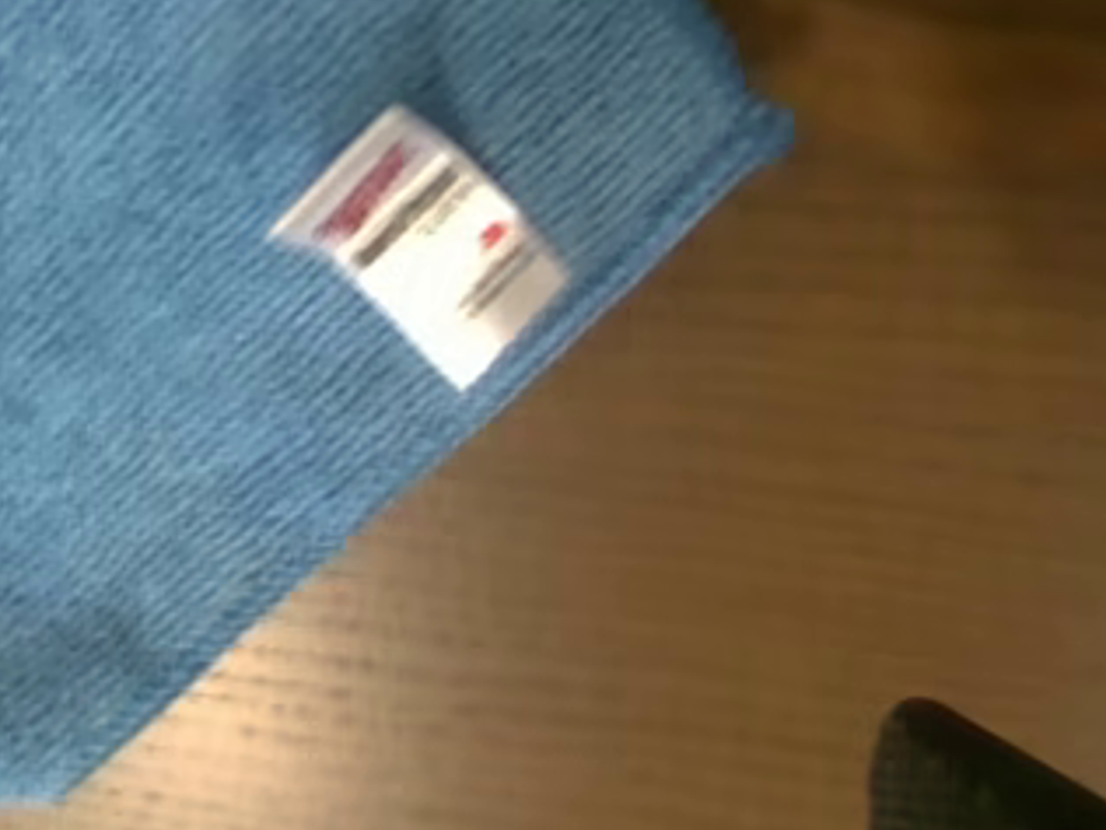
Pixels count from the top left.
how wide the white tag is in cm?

2.1 cm

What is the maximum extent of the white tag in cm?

3.2 cm

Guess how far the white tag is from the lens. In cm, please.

14.3 cm

